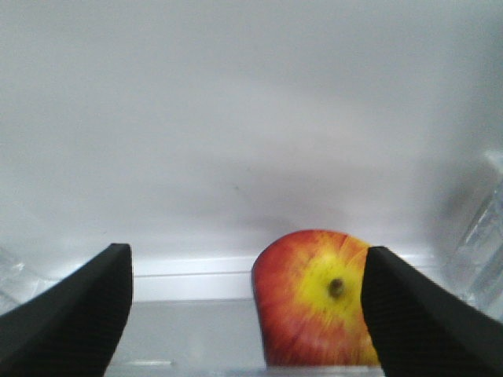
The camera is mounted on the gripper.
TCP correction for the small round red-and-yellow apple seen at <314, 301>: Right by 0.03m and down by 0.04m
